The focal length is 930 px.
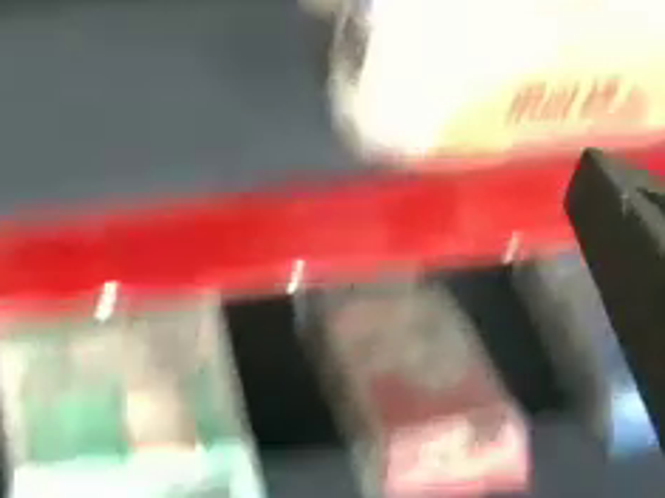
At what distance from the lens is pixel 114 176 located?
35.4 centimetres

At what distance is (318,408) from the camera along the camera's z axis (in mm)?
752

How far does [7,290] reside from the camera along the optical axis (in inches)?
13.39

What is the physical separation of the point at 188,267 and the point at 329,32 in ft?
0.474

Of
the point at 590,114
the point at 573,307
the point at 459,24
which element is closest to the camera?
the point at 459,24

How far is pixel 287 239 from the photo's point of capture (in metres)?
0.369

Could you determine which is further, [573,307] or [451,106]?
[573,307]

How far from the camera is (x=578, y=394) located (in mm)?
790

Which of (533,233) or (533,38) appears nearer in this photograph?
(533,38)

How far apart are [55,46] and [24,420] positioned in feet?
0.983

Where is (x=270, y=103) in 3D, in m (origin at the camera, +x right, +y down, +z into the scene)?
(-0.026, -0.062, 0.398)

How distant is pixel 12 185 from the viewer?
344 millimetres

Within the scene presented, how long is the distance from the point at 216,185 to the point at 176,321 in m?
0.317

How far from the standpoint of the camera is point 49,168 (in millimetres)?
353

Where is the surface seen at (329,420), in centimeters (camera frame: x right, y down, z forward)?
(-0.4, 13.4, 74.7)

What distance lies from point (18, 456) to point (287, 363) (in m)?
0.247

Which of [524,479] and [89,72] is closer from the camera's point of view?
[89,72]

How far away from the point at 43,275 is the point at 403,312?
46.5 cm

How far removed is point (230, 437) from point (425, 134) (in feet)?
1.152

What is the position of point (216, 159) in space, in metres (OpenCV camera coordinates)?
(-0.046, -0.035, 0.369)

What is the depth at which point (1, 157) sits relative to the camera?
35.4 centimetres

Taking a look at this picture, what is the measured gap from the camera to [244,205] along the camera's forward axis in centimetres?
35.9

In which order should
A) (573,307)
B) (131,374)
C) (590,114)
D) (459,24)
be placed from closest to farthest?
(459,24) → (590,114) → (131,374) → (573,307)
